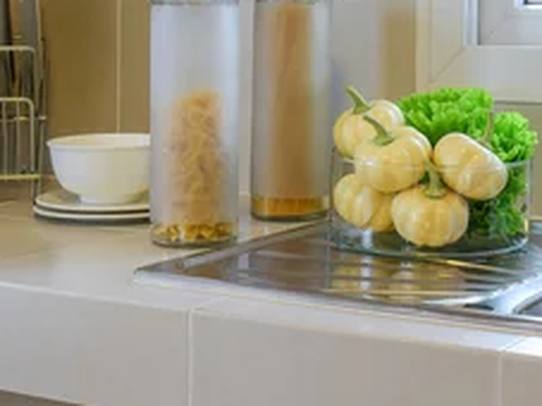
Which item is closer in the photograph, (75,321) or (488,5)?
(75,321)

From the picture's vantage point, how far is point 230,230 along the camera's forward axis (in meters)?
1.49

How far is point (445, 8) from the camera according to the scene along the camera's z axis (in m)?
1.68

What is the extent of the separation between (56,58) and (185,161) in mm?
640

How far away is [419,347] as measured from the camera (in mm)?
1050

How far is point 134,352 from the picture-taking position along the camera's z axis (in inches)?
47.4

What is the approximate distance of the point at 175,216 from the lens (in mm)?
1466

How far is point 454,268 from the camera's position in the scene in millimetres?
1347

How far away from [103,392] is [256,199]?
0.48m

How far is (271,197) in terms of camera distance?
164 centimetres

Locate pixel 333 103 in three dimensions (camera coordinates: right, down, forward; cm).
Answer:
(8, -13, 178)

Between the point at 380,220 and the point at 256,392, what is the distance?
1.07 feet

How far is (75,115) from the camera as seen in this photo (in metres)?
2.02

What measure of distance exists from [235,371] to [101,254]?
1.11ft

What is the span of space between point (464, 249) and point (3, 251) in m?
0.47

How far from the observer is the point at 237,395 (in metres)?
1.15

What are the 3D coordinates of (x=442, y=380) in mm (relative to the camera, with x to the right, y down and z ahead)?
(129, 133, 1040)

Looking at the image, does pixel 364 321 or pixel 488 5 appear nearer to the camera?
pixel 364 321

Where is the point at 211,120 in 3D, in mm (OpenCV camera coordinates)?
(-62, -86, 1456)

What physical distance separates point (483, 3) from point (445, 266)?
476mm

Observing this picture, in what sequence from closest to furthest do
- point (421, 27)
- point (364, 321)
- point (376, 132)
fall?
1. point (364, 321)
2. point (376, 132)
3. point (421, 27)

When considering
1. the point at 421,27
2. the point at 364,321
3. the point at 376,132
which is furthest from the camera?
the point at 421,27
